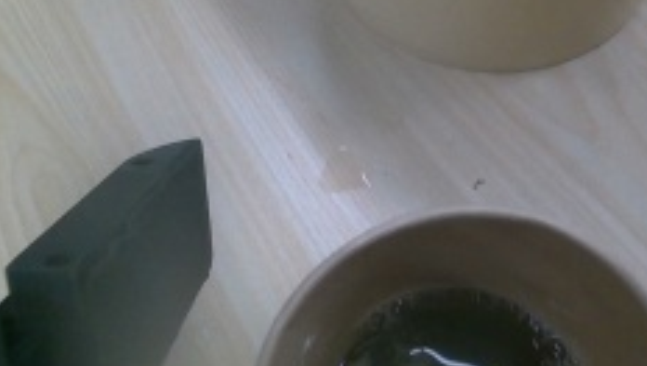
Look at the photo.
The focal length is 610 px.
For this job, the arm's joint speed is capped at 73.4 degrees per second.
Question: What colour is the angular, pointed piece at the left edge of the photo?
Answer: Dark grey-green

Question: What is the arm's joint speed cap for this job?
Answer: 73.4 degrees per second

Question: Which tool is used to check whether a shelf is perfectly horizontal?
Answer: A spirit level

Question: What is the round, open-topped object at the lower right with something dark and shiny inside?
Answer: It is a cup.

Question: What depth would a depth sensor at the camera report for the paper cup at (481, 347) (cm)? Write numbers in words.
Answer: Fourteen centimetres.

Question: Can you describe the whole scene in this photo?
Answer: A pale surface with a wood-grain pattern holds a cup with dark, shiny contents at the lower right, and part of another rounded, beige object shows at the top. A dark, angular gripper piece comes in from the left. Between them are a small wet-looking mark and a tiny dark speck.

